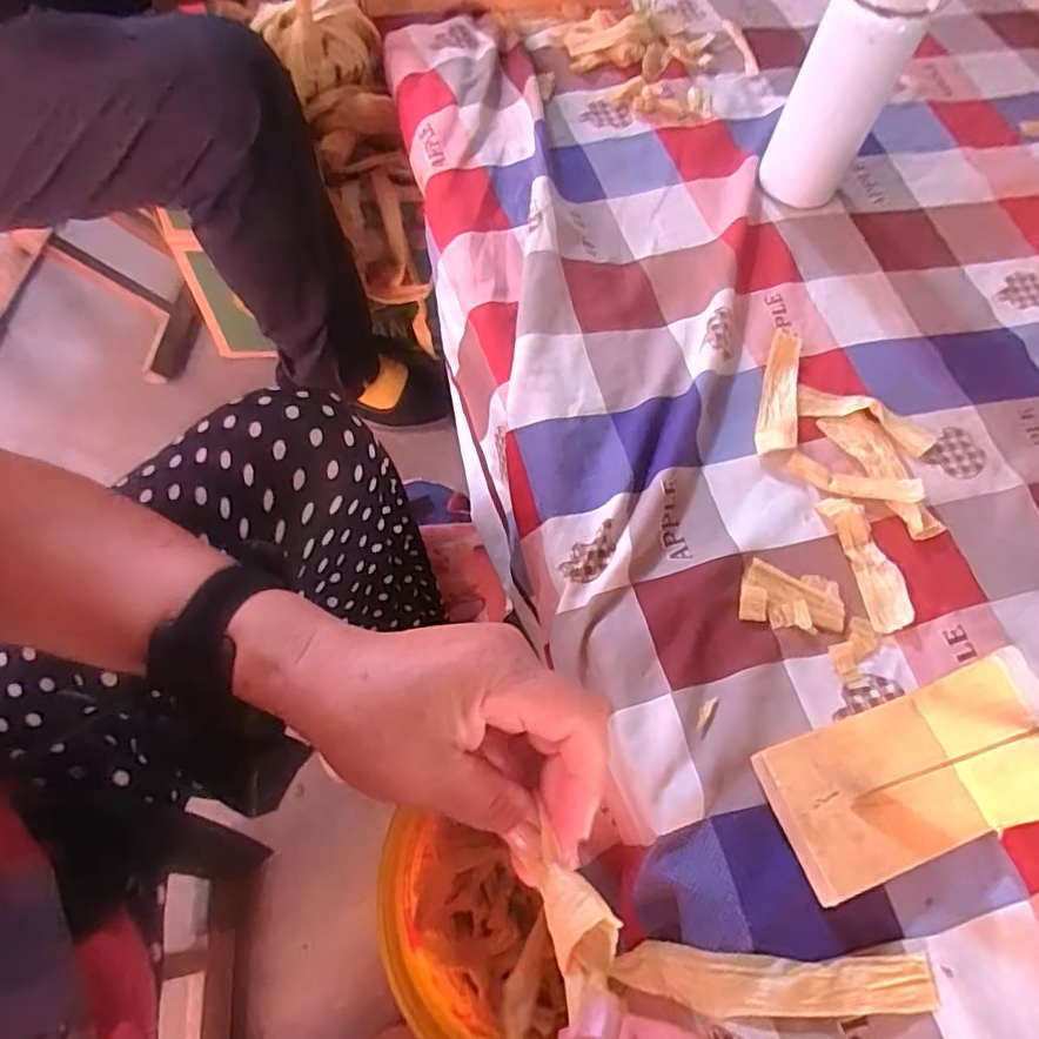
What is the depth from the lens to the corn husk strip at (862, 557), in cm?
44.1
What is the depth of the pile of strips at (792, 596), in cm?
42.6
